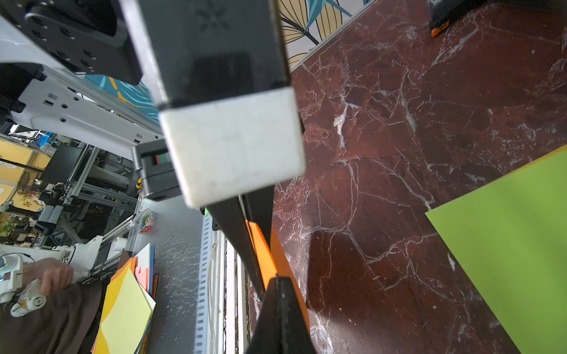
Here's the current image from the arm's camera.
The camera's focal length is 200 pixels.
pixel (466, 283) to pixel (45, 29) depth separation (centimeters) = 8
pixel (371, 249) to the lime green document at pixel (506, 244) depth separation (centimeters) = 7
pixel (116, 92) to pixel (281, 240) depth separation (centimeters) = 25
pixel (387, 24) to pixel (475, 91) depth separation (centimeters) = 13
